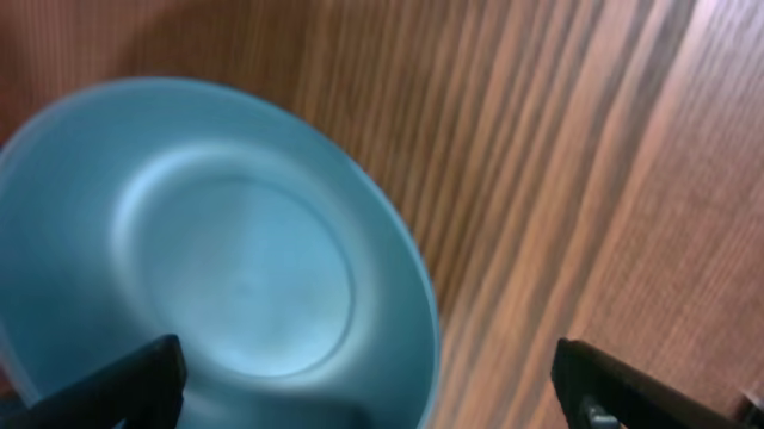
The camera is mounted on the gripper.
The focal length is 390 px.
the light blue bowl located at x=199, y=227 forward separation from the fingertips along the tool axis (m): 0.101
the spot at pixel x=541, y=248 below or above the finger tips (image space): above
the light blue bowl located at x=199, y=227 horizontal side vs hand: left
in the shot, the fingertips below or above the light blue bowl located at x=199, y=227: below
